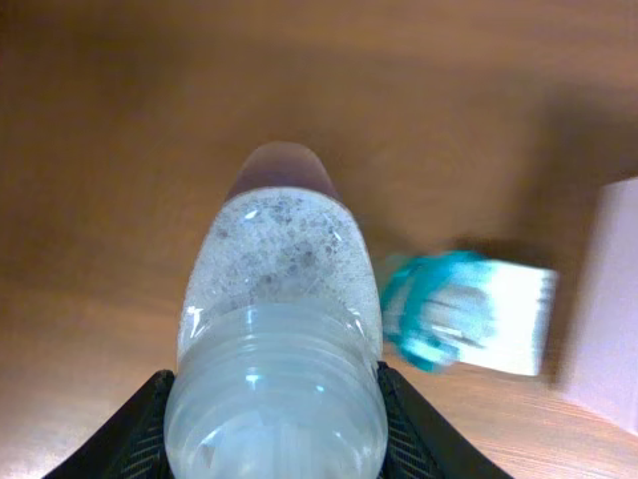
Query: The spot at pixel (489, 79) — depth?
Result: 16.1 in
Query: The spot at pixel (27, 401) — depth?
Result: 15.2 in
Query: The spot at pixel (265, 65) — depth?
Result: 16.2 in
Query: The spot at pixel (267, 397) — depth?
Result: 2.8 in
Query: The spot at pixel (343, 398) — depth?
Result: 2.9 in
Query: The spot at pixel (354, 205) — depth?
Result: 15.8 in
